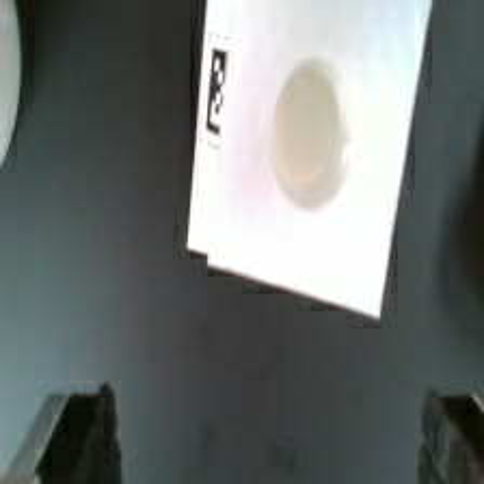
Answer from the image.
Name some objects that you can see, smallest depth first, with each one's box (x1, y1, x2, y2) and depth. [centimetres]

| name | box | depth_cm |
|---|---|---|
| white paper sheet | [197, 0, 432, 318] | 10.9 |
| white round plate | [0, 0, 22, 164] | 15.7 |

